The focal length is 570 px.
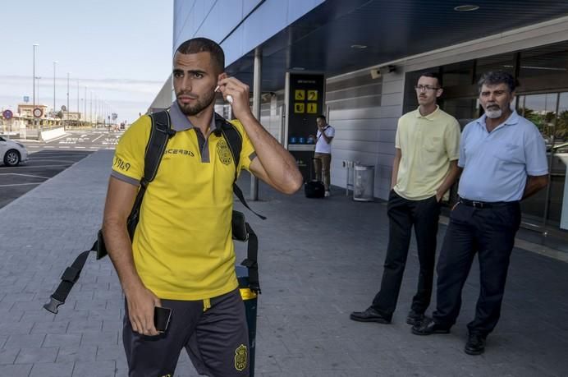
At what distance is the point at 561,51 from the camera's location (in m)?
8.54

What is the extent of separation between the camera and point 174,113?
219 cm

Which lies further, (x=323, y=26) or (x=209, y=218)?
(x=323, y=26)

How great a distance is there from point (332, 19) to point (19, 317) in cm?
585

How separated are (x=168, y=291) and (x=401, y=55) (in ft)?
35.6

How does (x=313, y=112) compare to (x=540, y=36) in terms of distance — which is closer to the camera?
(x=540, y=36)

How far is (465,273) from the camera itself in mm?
4348

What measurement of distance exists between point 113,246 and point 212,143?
547 millimetres

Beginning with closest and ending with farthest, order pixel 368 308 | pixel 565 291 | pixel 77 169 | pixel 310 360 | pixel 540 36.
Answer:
pixel 310 360, pixel 368 308, pixel 565 291, pixel 540 36, pixel 77 169

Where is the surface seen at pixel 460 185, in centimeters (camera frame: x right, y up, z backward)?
(134, 3, -433)

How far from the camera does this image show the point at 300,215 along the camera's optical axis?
10.7 meters

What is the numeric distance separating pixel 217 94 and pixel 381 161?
1168 cm

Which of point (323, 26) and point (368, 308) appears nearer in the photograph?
point (368, 308)

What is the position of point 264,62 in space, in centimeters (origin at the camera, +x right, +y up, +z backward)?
(-49, 319, -1433)

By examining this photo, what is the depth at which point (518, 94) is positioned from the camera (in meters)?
9.63

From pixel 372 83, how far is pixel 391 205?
406 inches

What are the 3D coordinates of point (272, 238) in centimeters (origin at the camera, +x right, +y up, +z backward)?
(-18, -74, -842)

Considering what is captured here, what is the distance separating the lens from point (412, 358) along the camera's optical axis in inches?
161

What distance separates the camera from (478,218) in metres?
4.13

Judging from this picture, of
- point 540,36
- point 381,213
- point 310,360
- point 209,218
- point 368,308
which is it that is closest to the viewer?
point 209,218

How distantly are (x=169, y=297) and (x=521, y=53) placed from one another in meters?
8.69

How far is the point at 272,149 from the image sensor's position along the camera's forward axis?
2.34m

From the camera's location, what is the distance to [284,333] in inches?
178
